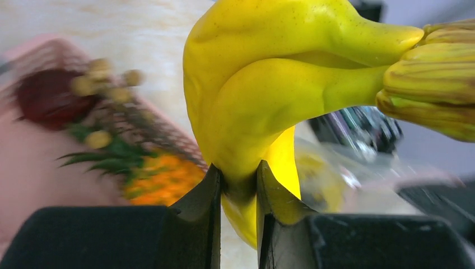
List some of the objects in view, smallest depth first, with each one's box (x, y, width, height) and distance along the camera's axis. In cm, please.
1. dark red fruit: [16, 69, 83, 62], 27.1 cm
2. yellow longan bunch: [71, 58, 73, 46], 28.4 cm
3. pink plastic basket: [0, 34, 207, 224], 29.4 cm

